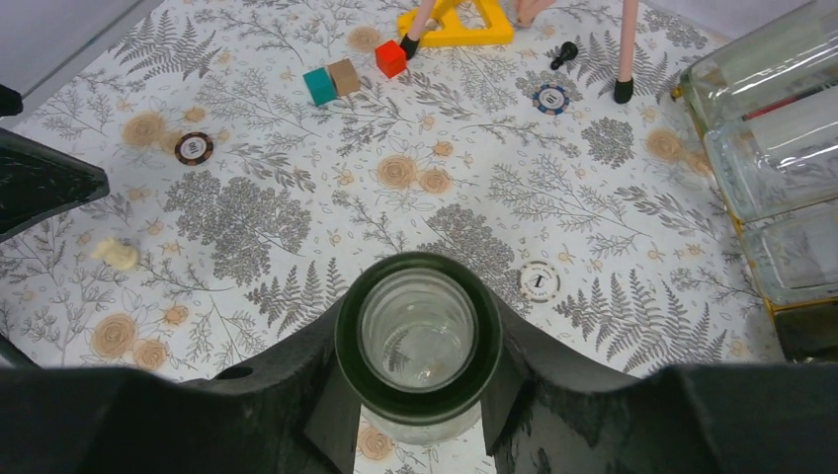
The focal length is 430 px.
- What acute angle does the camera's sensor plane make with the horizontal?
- 21 deg
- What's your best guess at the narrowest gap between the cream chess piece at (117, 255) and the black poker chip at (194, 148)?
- 10.1 cm
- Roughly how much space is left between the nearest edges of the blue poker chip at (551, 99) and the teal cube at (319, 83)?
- 21.5 cm
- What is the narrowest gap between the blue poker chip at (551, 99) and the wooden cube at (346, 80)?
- 19.1 cm
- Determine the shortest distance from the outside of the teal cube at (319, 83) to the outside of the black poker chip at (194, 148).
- 11.5 cm
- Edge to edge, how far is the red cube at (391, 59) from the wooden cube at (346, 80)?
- 2.8 cm
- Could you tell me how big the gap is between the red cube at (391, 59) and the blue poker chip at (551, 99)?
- 14.6 cm
